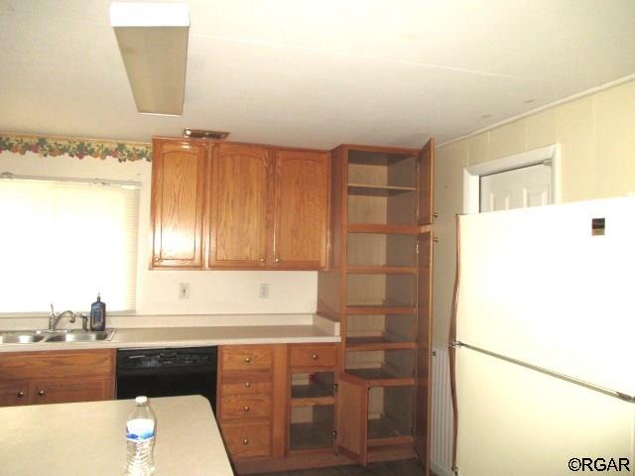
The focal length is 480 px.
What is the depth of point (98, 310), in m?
3.252
